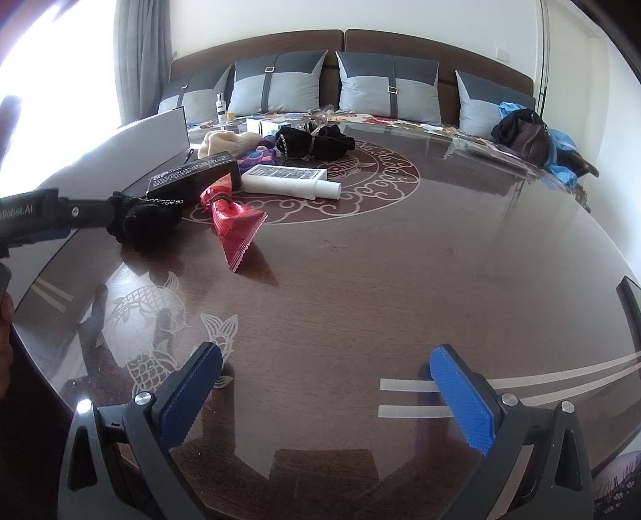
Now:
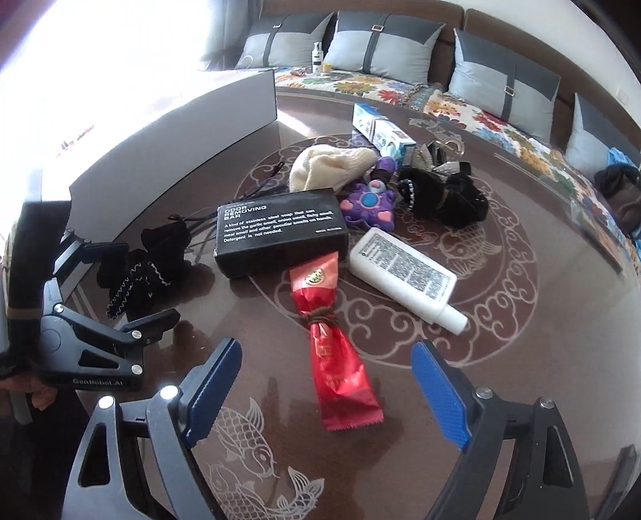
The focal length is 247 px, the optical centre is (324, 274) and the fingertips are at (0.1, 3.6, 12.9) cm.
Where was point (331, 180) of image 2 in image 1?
[226, 148]
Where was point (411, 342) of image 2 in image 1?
[299, 210]
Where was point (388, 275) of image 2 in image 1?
[269, 178]
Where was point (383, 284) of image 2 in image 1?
[268, 186]
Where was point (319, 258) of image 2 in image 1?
[218, 178]
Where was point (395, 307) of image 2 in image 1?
[282, 198]
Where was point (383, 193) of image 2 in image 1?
[266, 150]
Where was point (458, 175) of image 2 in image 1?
[323, 129]
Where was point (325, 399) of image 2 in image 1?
[225, 235]
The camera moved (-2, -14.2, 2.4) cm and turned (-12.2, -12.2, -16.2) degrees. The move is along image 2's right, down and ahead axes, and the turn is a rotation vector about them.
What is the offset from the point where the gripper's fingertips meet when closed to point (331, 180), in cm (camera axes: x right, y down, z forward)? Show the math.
Match in image 1: (226, 148)
Lens distortion: too large to triangulate
Depth ≈ 20.3 cm
Right of the camera ≈ 0.6 cm
Down from the camera ≈ -8.2 cm
Offset = (right, down, depth) − fingertips = (0.6, -8.2, 20.3) − (0.1, 3.6, 12.9) = (0.5, -11.8, 7.4) cm
Is that point where the fingertips would close? no
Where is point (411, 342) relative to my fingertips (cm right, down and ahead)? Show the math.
Match in image 1: (299, 210)
Lens distortion: small
With the camera's turn undone = (299, 210) rotated by (12.2, 12.2, 16.2) degrees = (380, 152)
Shift in y = 152 − 342 = -190 px
Pixels from centre = 152 − 274 = -122 px
Depth = (focal length × move down − pixels from centre × move ahead) / shift = (247 × (-14.2) − (-122) × 2.4) / (-190) = (-3507.4 − (-292.8)) / (-190) = -3214.6 / (-190) = 16.9 cm
Right of the camera ≈ 6.4 cm
Down from the camera ≈ 5.0 cm
Offset = (right, down, depth) − fingertips = (6.4, 5.0, 16.9) − (0.1, 3.6, 12.9) = (6.3, 1.4, 4.0) cm
Is that point where the fingertips would close? no
